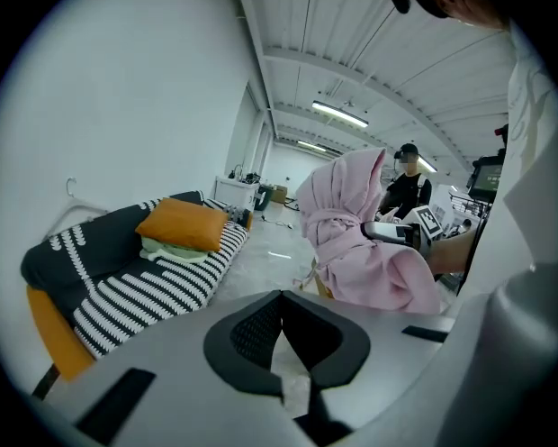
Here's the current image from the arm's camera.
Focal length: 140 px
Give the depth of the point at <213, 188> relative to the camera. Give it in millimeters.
Roughly 1751 mm from the viewpoint.
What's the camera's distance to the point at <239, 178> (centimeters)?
The point at <239, 178> sits about 185.9 cm away.
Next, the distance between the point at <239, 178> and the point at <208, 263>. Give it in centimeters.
About 138.7 cm, straight-line.
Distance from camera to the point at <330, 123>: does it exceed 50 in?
Yes.
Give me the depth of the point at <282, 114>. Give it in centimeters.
Approximately 318.7 cm.
